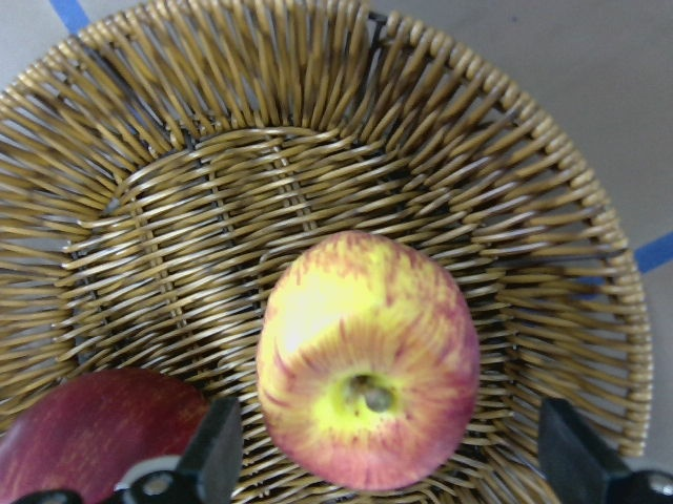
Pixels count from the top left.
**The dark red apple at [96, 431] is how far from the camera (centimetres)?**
15.8 centimetres

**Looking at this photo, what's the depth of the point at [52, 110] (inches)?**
6.6 inches

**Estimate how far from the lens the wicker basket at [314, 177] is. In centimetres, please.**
19.1 centimetres

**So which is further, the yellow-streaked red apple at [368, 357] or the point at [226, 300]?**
the point at [226, 300]

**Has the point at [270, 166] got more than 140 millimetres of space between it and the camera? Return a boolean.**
true

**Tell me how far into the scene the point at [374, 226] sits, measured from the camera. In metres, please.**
0.189 metres

